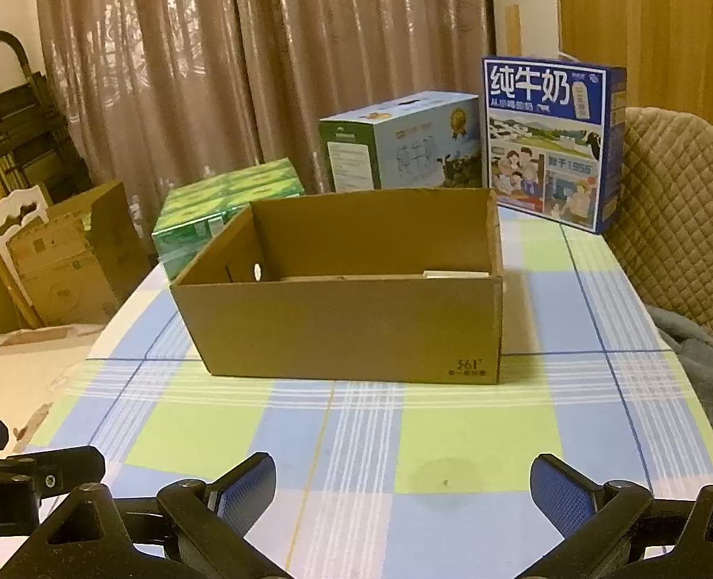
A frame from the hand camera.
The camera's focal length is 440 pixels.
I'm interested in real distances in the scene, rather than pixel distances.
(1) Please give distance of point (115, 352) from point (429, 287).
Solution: Roughly 483 millimetres.
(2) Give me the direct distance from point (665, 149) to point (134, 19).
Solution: Roughly 1843 millimetres.
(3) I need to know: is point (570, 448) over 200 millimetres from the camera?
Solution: Yes.
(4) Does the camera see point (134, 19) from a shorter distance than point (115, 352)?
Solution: No.
